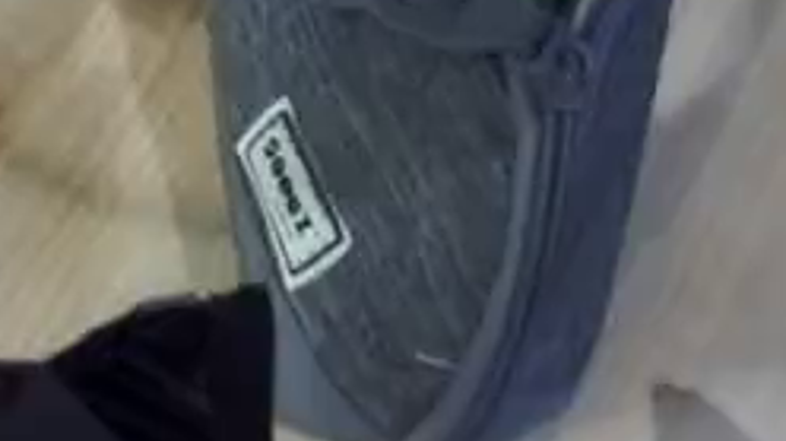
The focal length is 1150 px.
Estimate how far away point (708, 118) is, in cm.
31.0
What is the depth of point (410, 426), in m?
0.232
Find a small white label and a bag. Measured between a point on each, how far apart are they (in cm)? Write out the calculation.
Small white label: pixel (305, 230), depth ≈ 24.0 cm
Bag: pixel (432, 93), depth ≈ 21.2 cm
Offset in the image plane ≈ 3.4 cm
Depth offset = 24.0 − 21.2 = 2.8 cm
Straight-line distance = √(offset in the image plane² + depth offset²) = √(3.4² + 2.8²) = 4.4 cm
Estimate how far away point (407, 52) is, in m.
0.217
